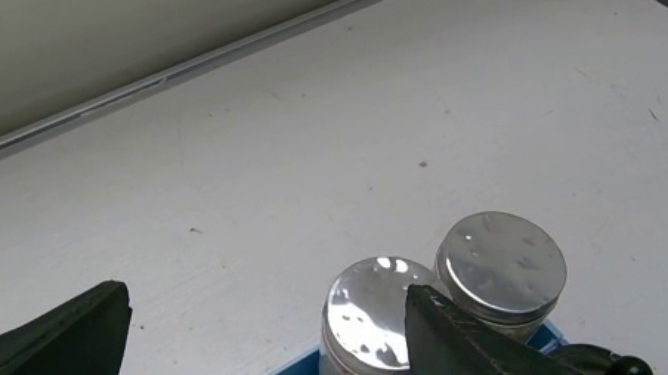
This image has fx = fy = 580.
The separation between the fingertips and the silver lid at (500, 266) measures 15.8 cm.
